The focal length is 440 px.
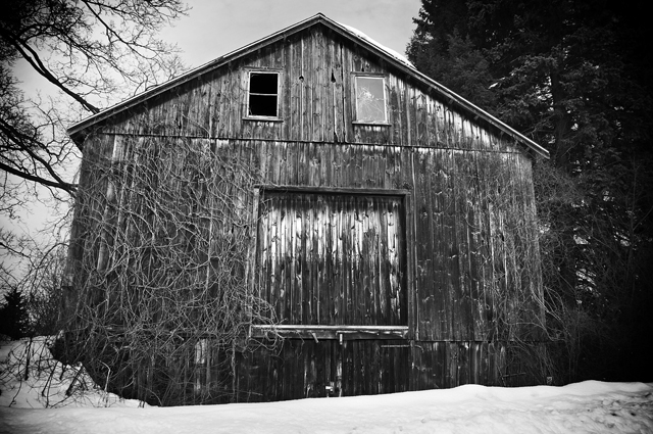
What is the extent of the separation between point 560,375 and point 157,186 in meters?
8.56

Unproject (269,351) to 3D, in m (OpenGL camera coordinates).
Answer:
(-1.03, -2.46, -7.95)

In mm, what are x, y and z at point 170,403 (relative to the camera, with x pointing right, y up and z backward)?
(-2643, -3172, -7391)

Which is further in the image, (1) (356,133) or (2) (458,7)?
(2) (458,7)

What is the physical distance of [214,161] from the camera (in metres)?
8.67

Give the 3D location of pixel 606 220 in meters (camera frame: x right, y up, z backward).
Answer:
(8.26, -0.09, -12.84)

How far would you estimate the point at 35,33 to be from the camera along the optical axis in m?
13.2

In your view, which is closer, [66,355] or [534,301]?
[66,355]

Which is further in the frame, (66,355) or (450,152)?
(450,152)

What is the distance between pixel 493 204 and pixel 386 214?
2.27m

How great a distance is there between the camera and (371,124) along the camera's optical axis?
30.1 ft

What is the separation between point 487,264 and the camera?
28.7 feet

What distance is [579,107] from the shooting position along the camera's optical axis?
13852 millimetres

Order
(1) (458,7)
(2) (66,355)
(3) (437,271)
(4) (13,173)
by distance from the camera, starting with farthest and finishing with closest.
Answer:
(1) (458,7), (4) (13,173), (3) (437,271), (2) (66,355)

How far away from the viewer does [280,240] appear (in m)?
8.62

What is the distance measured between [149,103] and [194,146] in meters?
1.30

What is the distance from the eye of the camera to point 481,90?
15.6 metres

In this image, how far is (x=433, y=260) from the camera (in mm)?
8648

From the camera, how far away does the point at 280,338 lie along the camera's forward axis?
8.02 meters

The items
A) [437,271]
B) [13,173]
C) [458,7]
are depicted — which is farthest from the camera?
[458,7]

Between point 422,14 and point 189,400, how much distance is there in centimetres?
1917

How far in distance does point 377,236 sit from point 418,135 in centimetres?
237

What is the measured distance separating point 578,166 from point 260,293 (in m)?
11.7
